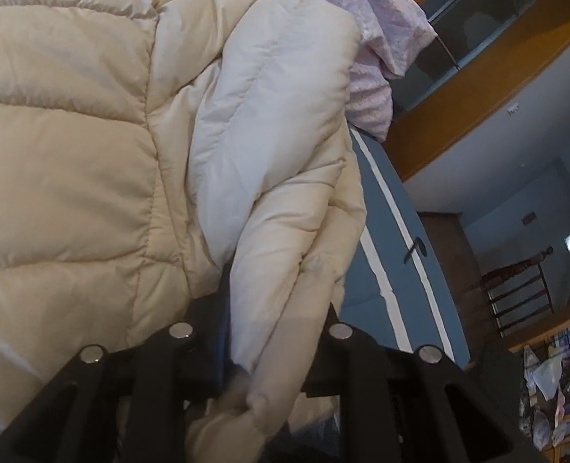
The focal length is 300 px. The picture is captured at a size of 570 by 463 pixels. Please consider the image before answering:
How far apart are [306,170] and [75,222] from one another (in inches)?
3.43

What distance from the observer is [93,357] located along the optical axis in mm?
63

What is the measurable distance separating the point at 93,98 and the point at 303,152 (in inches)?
3.71

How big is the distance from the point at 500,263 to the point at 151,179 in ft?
14.109

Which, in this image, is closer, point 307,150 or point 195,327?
point 195,327

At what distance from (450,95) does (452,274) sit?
76.01 inches

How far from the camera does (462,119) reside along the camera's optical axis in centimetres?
127.8

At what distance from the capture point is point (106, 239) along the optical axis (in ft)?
0.320

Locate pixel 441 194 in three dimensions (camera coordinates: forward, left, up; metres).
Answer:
(2.069, -1.215, 0.257)

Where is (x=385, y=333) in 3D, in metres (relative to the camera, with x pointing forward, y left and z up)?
(0.306, -0.112, -0.115)

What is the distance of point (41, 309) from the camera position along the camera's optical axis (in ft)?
0.229

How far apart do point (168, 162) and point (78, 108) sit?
0.049m

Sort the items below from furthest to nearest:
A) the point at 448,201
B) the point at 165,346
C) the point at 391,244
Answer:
the point at 448,201 → the point at 391,244 → the point at 165,346

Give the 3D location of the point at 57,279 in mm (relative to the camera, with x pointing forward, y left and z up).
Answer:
(77, 75, -18)

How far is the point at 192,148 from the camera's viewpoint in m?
0.129

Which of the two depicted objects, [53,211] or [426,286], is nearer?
[53,211]

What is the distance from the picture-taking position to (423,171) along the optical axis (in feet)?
5.091

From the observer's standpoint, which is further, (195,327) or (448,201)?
(448,201)

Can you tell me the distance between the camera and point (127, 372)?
0.066m

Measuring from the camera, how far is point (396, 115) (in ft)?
4.993

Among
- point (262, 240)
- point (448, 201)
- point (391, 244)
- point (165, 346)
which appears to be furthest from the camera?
point (448, 201)

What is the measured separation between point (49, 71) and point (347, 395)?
160 mm

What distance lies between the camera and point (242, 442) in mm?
64
